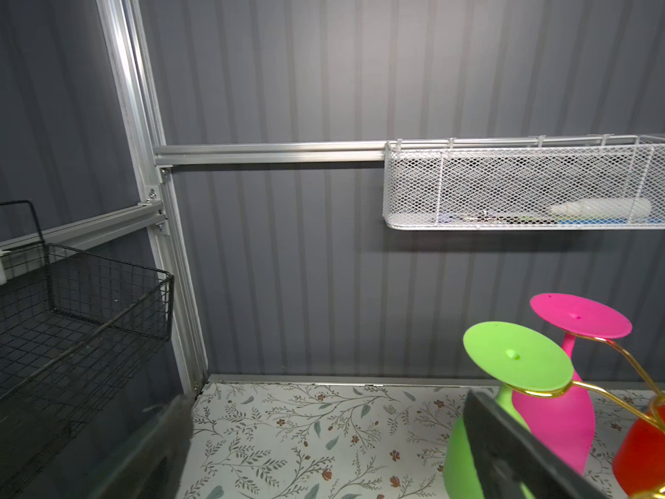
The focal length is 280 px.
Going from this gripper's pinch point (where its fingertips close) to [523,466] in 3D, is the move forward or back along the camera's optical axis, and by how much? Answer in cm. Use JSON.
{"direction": "back", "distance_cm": 2.6}

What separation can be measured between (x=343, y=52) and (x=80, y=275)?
50.6 centimetres

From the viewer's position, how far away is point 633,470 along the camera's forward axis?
0.915 ft

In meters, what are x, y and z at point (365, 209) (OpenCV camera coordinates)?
(0.063, -0.071, 0.539)

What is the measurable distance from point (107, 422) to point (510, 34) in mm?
849

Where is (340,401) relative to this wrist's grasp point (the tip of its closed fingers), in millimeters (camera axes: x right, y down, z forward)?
(17, 241, 480)

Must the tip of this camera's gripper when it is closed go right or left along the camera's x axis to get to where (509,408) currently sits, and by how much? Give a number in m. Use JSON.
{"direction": "right", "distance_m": 0.157}

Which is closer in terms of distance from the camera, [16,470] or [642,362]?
[16,470]

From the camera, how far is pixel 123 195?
468 millimetres

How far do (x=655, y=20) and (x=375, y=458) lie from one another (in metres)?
0.767

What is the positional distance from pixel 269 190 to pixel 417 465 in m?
0.511

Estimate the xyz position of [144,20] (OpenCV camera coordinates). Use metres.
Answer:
(-0.315, -0.356, 0.462)

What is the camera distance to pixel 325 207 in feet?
1.780

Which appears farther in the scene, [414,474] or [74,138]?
[414,474]

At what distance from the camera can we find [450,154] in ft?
1.244

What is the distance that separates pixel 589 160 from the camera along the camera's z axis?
388mm

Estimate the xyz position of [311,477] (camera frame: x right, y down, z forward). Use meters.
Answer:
(-0.035, 0.338, 0.442)

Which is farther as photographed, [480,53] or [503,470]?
[480,53]

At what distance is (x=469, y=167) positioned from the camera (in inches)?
16.05

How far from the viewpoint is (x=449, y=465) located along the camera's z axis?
0.285 m

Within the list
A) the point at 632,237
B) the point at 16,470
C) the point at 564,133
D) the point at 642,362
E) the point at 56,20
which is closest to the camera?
the point at 16,470

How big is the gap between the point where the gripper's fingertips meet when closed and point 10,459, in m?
0.257

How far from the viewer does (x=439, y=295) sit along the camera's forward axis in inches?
23.13

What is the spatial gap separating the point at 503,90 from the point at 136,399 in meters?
0.804

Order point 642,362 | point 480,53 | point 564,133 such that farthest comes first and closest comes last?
point 642,362
point 564,133
point 480,53

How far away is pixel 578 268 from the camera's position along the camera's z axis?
555 millimetres

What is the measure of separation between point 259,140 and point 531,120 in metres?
0.471
